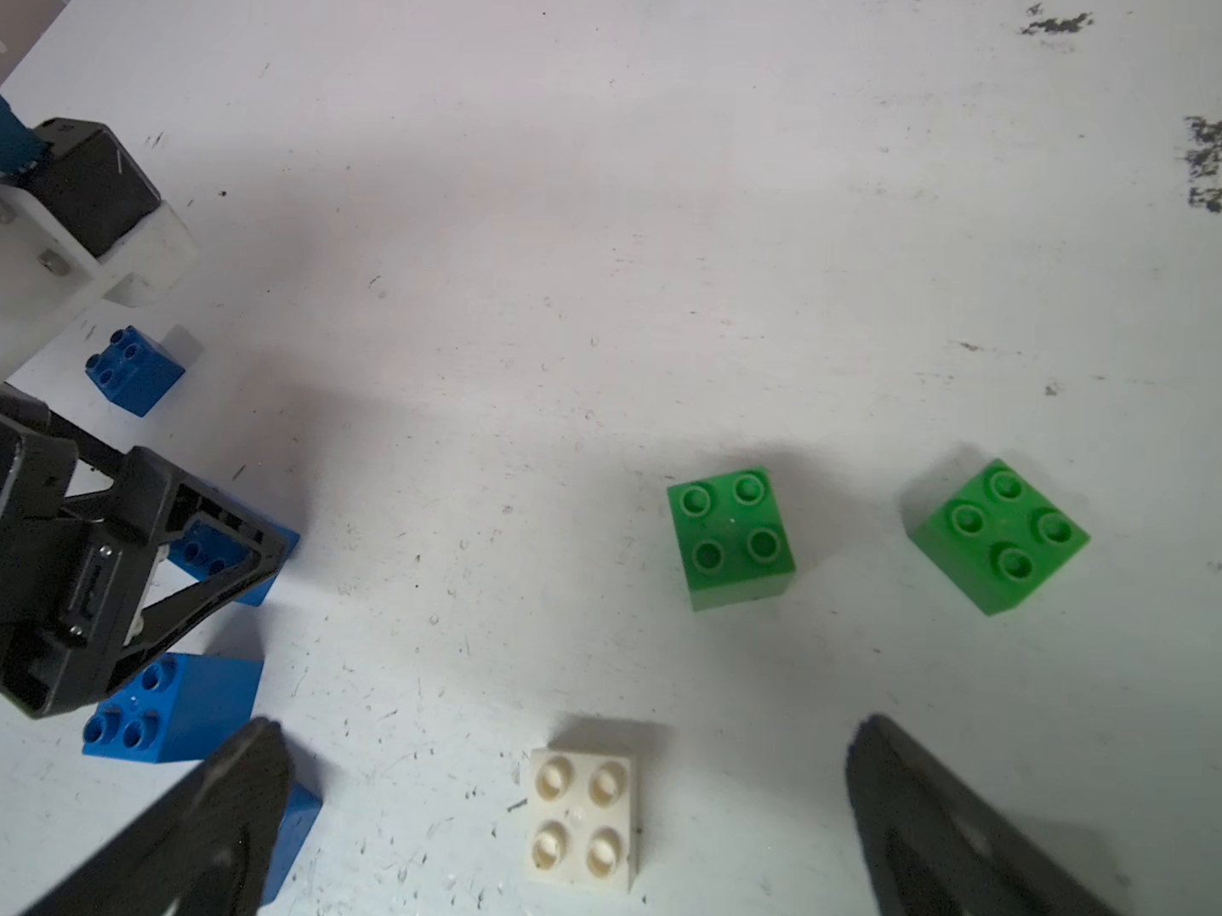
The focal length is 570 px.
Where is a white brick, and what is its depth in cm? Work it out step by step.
Pixel: (582, 816)
Opposite edges: (528, 817), (636, 822)
Apparent size = sqrt((636 - 528)**2 + (822 - 817)**2) = 108 px
True size ~ 3.2 cm
Distance = focal length * true size / apparent size = 570 * 3.2 / 108 = 16.9 cm
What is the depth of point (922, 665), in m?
0.18
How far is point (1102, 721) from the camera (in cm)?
16.8
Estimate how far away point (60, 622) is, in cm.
16.2
